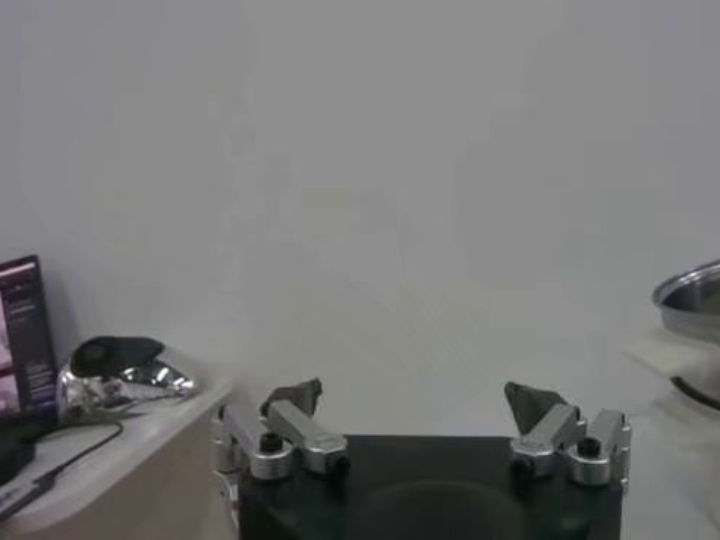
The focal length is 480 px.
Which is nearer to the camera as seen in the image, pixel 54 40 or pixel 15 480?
pixel 15 480

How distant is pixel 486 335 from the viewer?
0.68 m

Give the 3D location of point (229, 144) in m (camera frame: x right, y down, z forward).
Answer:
(-0.188, -0.181, 0.716)

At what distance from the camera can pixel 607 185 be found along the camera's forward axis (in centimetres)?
63.7

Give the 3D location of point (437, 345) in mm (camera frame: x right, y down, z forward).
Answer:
(113, 109, 690)

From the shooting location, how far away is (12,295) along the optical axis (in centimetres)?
76.1

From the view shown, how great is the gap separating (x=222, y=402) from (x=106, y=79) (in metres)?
0.51

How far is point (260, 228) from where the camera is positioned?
2.355 ft

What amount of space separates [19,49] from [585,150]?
0.84 m

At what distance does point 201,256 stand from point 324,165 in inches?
8.98

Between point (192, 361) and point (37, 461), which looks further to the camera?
point (192, 361)

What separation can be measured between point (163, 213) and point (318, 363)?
320 mm

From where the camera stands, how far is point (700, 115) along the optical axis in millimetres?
611

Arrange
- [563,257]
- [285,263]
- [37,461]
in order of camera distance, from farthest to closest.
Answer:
[285,263] → [563,257] → [37,461]

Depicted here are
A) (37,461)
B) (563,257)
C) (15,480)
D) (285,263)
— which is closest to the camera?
(15,480)

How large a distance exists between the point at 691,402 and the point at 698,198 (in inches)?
15.08

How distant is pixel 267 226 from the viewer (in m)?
0.72

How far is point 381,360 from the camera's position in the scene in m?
0.70

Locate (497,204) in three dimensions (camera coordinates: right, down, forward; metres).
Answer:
(0.193, -0.091, 0.663)

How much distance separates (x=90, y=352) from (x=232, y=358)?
7.42 inches

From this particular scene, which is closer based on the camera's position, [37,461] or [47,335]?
[37,461]

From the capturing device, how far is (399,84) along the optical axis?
2.205 ft

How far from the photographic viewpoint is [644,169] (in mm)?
628
